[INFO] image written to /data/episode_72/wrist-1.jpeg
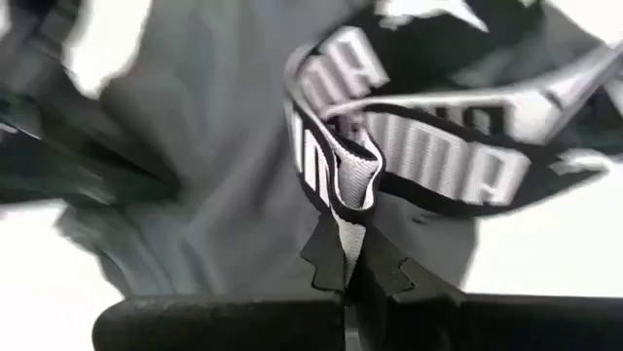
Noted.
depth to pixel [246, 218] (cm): 16.7
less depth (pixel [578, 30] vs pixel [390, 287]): pixel [390, 287]
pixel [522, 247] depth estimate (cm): 13.2
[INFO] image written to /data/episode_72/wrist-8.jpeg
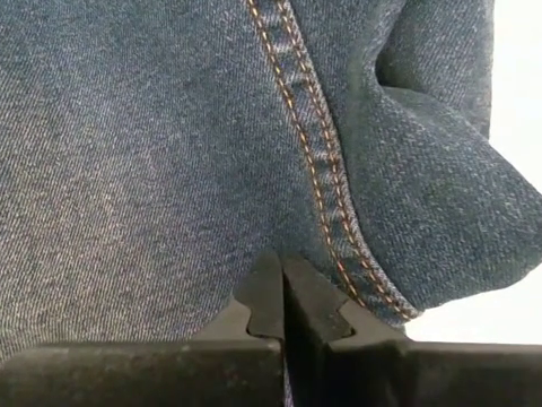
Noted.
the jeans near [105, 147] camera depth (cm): 10.8
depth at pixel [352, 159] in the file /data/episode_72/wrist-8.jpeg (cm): 10.3
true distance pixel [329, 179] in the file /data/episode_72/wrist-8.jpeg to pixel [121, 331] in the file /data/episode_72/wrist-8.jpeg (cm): 7.7
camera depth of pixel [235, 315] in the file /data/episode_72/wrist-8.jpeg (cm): 6.6
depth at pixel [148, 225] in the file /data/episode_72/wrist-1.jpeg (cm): 18.5
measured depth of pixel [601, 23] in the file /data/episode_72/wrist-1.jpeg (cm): 14.1
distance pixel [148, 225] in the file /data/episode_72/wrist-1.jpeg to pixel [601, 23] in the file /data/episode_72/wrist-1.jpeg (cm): 25.0
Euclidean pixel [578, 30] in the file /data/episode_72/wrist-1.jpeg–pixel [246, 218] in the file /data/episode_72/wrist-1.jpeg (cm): 18.1
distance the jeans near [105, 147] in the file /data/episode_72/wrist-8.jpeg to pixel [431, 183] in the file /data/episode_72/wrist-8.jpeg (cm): 9.2
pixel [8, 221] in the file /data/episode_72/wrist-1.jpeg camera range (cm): 21.5
